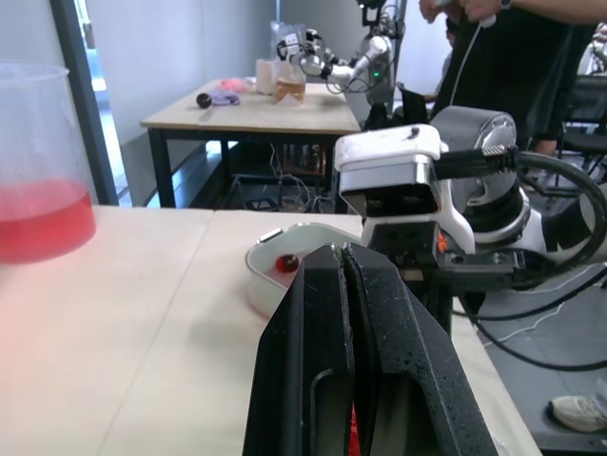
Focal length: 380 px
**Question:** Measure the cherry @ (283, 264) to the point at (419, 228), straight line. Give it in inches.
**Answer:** 12.7

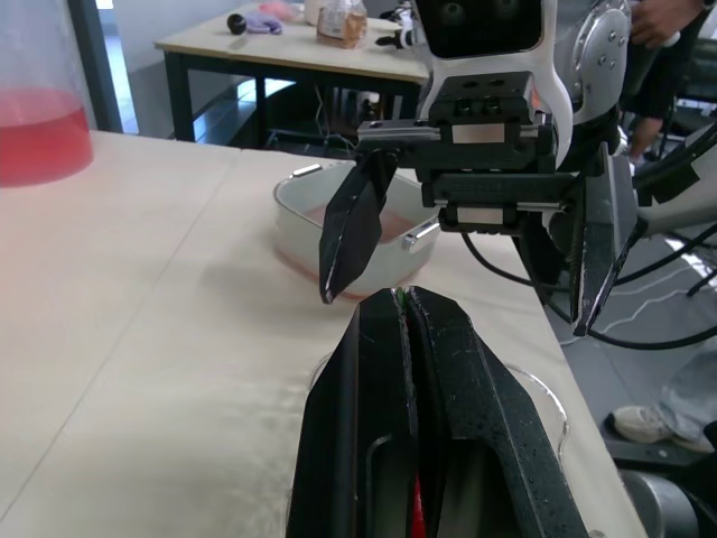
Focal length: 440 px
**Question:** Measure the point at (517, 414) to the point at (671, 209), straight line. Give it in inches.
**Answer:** 14.1

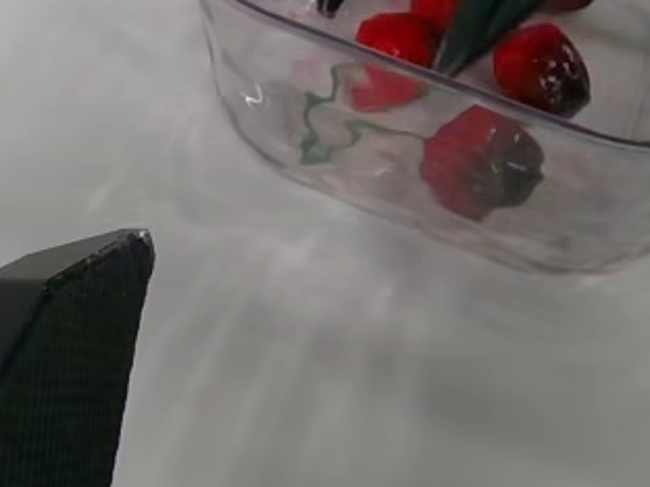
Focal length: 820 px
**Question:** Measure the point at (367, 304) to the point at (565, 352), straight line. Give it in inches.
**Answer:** 2.1

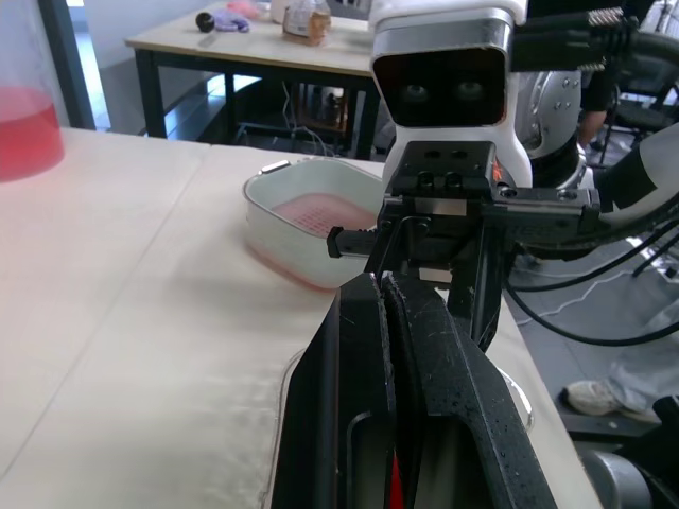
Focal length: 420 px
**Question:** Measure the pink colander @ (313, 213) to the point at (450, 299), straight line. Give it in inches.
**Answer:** 14.7

